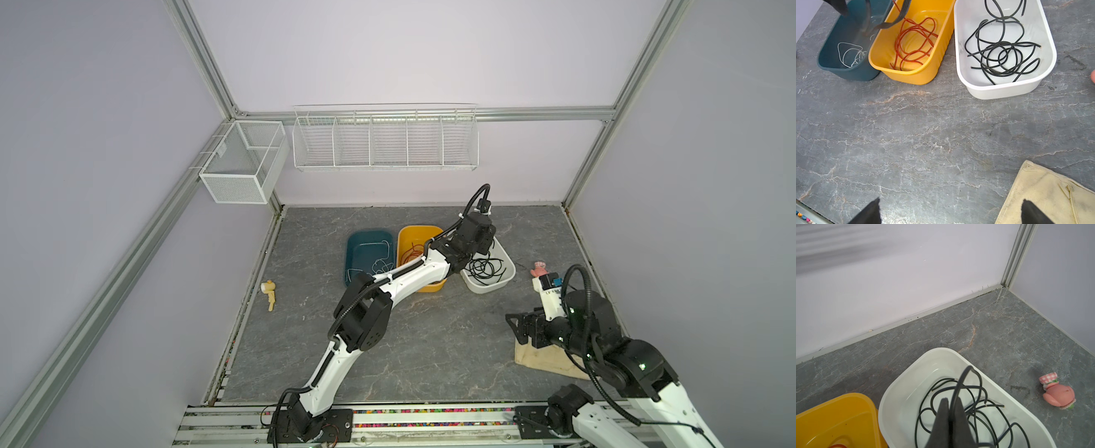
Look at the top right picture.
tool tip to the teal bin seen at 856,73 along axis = 33.2 centimeters
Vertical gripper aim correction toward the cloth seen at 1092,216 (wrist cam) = down
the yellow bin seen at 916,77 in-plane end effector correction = left 6.6 centimeters, up 0.5 centimeters
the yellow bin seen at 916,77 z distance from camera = 33.9 centimeters
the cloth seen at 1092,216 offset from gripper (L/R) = right 19.7 centimeters
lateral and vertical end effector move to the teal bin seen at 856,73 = left 22.1 centimeters, up 0.0 centimeters
